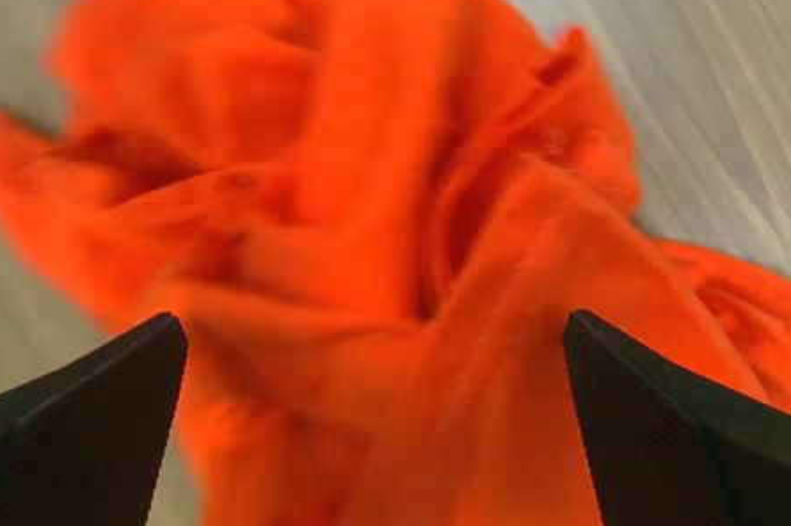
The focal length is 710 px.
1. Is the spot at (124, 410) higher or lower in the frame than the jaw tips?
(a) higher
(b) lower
b
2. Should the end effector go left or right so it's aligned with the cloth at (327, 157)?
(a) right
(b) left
b
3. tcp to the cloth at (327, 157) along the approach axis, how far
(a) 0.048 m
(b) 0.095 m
a
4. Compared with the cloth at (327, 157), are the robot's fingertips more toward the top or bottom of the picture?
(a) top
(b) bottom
b
